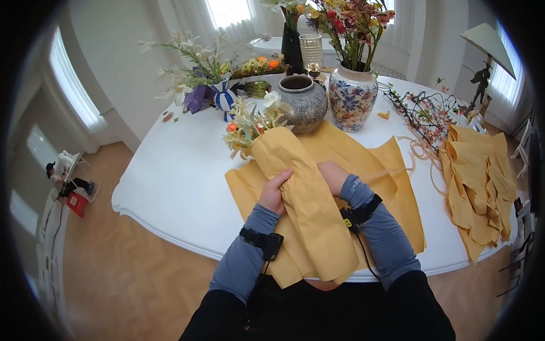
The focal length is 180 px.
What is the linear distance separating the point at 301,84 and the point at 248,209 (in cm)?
42.9

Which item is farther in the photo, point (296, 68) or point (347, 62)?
point (296, 68)

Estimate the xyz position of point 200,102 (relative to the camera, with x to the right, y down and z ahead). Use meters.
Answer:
(-0.397, -0.376, 0.866)

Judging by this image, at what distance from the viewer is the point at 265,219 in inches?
16.20

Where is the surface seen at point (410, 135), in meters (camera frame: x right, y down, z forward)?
(0.607, -0.157, 0.587)

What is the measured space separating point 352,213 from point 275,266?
0.755ft

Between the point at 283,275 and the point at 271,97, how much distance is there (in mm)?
459

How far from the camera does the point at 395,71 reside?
7.894ft

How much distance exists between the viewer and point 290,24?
666mm

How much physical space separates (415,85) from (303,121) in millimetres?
1252

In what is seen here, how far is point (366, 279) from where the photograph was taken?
1.129 feet

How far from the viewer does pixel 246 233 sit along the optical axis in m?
0.40

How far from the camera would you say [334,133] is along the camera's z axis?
603mm

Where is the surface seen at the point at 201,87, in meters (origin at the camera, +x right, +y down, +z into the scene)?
(-0.396, -0.459, 0.845)

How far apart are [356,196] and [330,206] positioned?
5.9 cm

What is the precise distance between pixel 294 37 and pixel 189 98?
27.35 inches

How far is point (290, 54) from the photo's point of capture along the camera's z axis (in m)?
0.81

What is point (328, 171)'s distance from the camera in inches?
15.25

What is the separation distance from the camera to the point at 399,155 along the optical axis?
1.446ft
